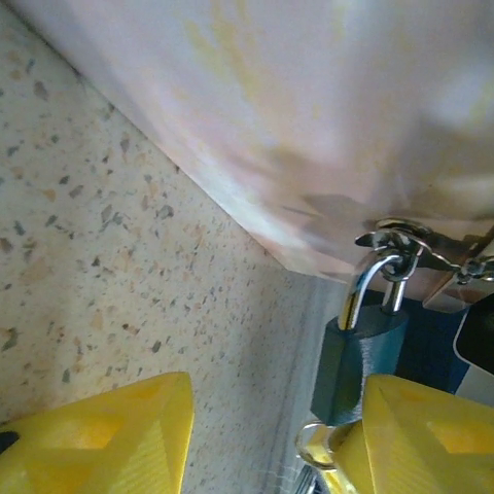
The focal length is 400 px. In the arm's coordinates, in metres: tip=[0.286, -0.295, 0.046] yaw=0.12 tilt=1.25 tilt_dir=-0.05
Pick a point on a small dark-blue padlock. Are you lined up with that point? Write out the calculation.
Small dark-blue padlock: at (359, 355)
Where the gripper would land if lowered straight down: (146, 352)
Error right in the image: about 0.012 m
Error up in the image: about 0.007 m
Image right, in the arm's axes = (cos(yaw), sin(yaw)) = (cos(0.12), sin(0.12)) = (0.993, 0.120)
Image up, in the arm's axes = (-sin(yaw), cos(yaw)) = (-0.120, 0.993)
Move = error right * image right + error up * image up = 0.012 * (0.993, 0.120) + 0.007 * (-0.120, 0.993) = (0.011, 0.008) m
New position = tip + move = (0.286, -0.295) + (0.011, 0.008) = (0.297, -0.287) m
Length of the move = sqrt(0.011^2 + 0.008^2) = 0.014 m
Lined up (within 0.02 m)? 0.014 < 0.02, so yes
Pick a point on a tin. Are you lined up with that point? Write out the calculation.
Tin: at (354, 114)
Where the gripper would land if lowered straight down: (146, 352)
Error right in the image: about 0.006 m
Error up in the image: about 0.064 m
Image right, in the arm's axes = (cos(yaw), sin(yaw)) = (cos(0.12), sin(0.12)) = (0.993, 0.120)
Image up, in the arm's axes = (-sin(yaw), cos(yaw)) = (-0.120, 0.993)
Move = error right * image right + error up * image up = 0.006 * (0.993, 0.120) + 0.064 * (-0.120, 0.993) = (-0.002, 0.064) m
New position = tip + move = (0.286, -0.295) + (-0.002, 0.064) = (0.284, -0.231) m
Length of the move = sqrt((-0.002)^2 + 0.064^2) = 0.064 m
Lined up (within 0.02 m)? 0.064 >= 0.02, so no
